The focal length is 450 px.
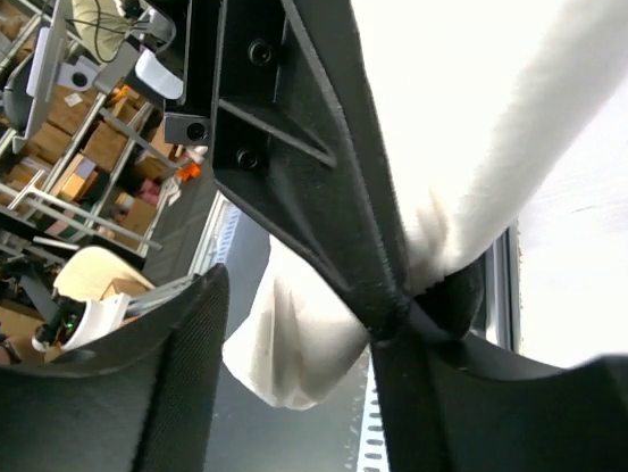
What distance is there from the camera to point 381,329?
0.09 m

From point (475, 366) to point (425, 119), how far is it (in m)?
0.04

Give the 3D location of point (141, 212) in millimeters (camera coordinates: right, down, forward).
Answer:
(-1482, -206, 3770)

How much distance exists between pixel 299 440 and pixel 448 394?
1.416 feet

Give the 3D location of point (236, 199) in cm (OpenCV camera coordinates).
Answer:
(-2.1, -1.0, 11.8)

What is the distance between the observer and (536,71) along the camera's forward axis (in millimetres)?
56

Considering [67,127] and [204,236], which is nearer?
[204,236]

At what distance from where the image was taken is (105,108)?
3.60 m

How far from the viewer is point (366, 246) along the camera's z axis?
0.275 feet

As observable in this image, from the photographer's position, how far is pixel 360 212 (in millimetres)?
84

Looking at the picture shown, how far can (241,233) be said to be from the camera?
0.75 meters

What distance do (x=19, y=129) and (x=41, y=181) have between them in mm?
3147

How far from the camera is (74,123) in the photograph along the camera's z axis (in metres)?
3.39

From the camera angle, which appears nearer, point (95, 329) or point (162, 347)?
point (162, 347)

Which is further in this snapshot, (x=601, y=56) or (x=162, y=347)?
(x=162, y=347)

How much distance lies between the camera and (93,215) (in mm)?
3295

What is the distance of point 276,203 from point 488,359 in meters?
0.06

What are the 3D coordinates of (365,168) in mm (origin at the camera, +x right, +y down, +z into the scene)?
(9, -12, 80)

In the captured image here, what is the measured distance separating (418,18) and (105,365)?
7.3 cm

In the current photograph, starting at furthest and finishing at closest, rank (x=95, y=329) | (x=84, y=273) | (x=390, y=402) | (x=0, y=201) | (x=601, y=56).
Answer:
(x=0, y=201) > (x=84, y=273) > (x=95, y=329) > (x=390, y=402) > (x=601, y=56)

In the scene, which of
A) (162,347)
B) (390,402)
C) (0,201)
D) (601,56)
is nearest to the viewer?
(601,56)

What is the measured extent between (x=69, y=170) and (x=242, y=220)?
3.15 m

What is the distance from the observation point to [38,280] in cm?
85.6
